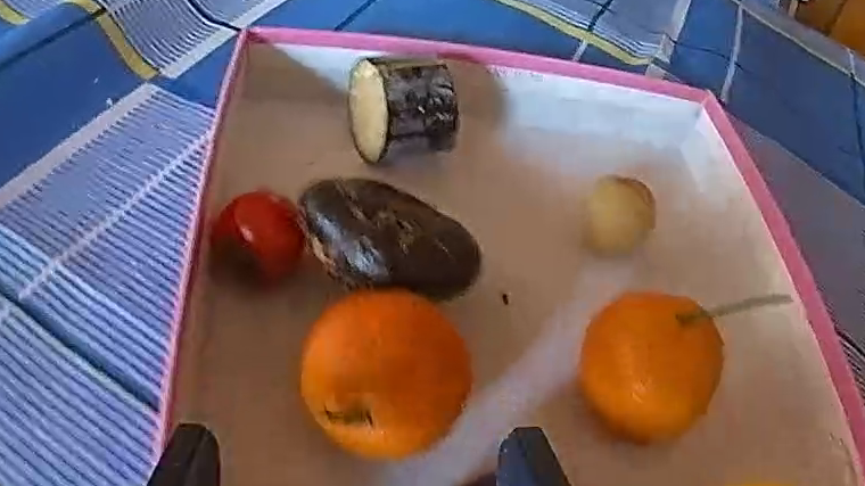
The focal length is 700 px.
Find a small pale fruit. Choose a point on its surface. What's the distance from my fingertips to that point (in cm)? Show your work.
Where the fingertips would meet: pixel (353, 439), depth ≈ 13.1 cm
Small pale fruit: pixel (623, 211), depth ≈ 21.4 cm
Ahead = object depth - fingertip depth = 21.4 - 13.1 = 8.3 cm
Right of the fingertips ≈ 8.7 cm
Down from the fingertips ≈ -5.0 cm
Straight-line distance = sqrt(ahead^2 + right^2 + down^2) = sqrt(8.3^2 + 8.7^2 + (-5.0)^2) = 13.0 cm
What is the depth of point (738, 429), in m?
0.187
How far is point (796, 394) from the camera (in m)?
0.187
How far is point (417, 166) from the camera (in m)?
0.241
